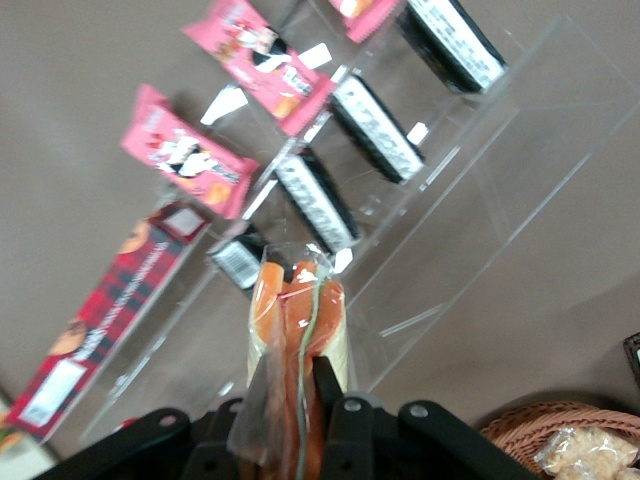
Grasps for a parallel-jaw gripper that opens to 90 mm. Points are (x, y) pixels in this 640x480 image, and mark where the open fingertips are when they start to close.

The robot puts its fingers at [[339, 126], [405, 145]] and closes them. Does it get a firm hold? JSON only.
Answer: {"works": false, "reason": "too_narrow"}

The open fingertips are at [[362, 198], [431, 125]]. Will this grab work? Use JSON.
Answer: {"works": true}

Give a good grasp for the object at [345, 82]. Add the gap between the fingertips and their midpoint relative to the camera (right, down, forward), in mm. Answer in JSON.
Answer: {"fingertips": [[342, 156], [398, 106]], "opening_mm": 53, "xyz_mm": [33, -78, 277]}

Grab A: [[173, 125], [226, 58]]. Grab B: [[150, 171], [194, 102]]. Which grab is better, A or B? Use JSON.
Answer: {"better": "B", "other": "finger_hits_object"}

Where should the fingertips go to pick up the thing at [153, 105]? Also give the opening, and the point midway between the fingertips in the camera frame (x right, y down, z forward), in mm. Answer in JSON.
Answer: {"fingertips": [[189, 196], [220, 125]], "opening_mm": 73, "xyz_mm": [-110, -72, 356]}

